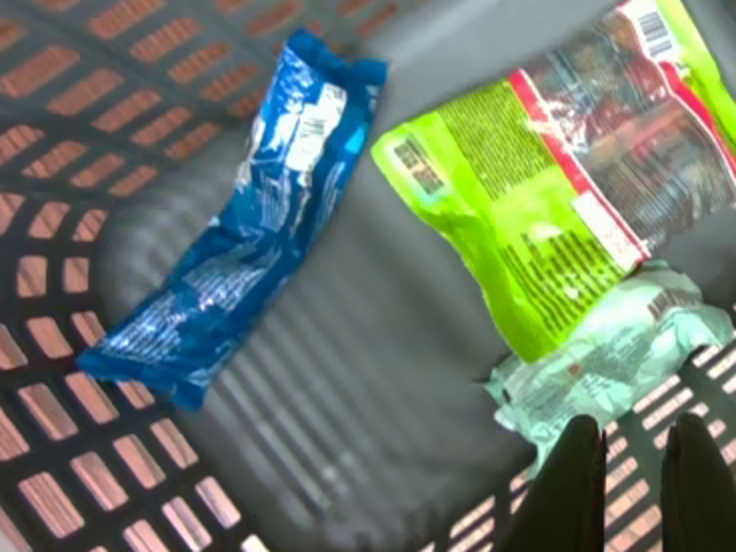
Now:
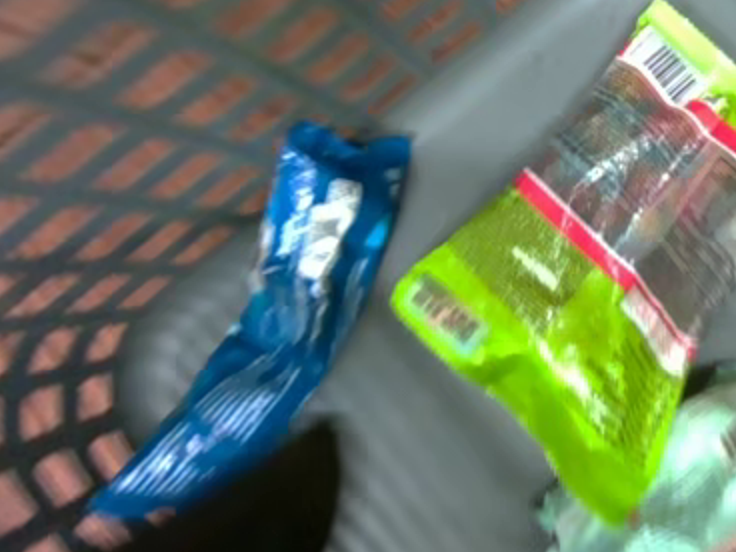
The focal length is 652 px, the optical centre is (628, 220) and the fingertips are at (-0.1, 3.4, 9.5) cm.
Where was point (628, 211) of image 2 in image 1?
[596, 128]
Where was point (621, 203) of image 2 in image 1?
[591, 119]
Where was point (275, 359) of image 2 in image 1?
[256, 244]
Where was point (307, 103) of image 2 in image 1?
[310, 10]
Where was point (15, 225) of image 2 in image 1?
[55, 78]
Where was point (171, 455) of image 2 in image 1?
[155, 322]
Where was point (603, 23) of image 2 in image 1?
out of view
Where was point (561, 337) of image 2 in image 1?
[513, 208]
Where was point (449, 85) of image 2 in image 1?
[425, 18]
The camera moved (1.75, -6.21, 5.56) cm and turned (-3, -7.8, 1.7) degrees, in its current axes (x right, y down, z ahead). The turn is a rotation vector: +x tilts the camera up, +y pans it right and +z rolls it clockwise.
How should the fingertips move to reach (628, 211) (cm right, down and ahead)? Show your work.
Same point in image 1: (596, 128)
Lens distortion: small
Without the rotation = (596, 128) rotated by (3, 7.8, -1.7) degrees = (682, 92)
Disparity in y = 92 - 211 = -119 px
Pixels from centre = 92 - 220 = -128 px
Depth = (focal length * move down - pixels from centre * move ahead) / disparity = (652 * (-6.21) - (-128) * 5.56) / (-119) = (-4048.92 - (-711.68)) / (-119) = -3337.24 / (-119) = 28.0 cm
Right of the camera = (x - centre x) * depth / focal length = (628 - 628) * 28.0 / 652 = 0.0 cm
Down from the camera = (y - centre y) * depth / focal length = (211 - 220) * 28.0 / 652 = -0.4 cm
Offset = (right, down, depth) - fingertips = (0.0, -0.4, 28.0) - (-0.1, 3.4, 9.5) = (0.1, -3.8, 18.5) cm
Between the fingers? no
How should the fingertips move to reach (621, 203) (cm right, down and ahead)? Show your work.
Same point in image 1: (591, 119)
Lens distortion: small
Without the rotation = (591, 119) rotated by (3, 7.8, -1.7) degrees = (676, 83)
Disparity in y = 83 - 203 = -120 px
Pixels from centre = 83 - 220 = -137 px
Depth = (focal length * move down - pixels from centre * move ahead) / disparity = (652 * (-6.21) - (-137) * 5.56) / (-120) = (-4048.92 - (-761.72)) / (-120) = -3287.2 / (-120) = 27.4 cm
Right of the camera = (x - centre x) * depth / focal length = (621 - 628) * 27.4 / 652 = -0.3 cm
Down from the camera = (y - centre y) * depth / focal length = (203 - 220) * 27.4 / 652 = -0.7 cm
Offset = (right, down, depth) - fingertips = (-0.3, -0.7, 27.4) - (-0.1, 3.4, 9.5) = (-0.2, -4.1, 17.9) cm
Between the fingers? no
